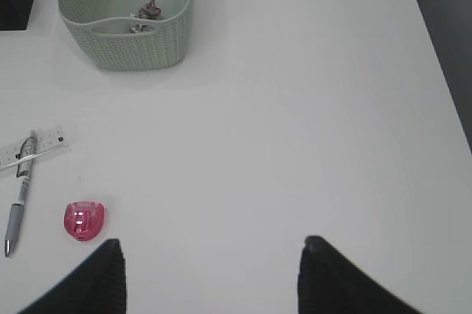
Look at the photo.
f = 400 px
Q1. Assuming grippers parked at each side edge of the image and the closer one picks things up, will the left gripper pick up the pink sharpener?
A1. Yes.

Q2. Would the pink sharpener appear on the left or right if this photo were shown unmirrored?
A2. Left.

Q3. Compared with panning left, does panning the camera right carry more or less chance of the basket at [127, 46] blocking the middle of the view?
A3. Less.

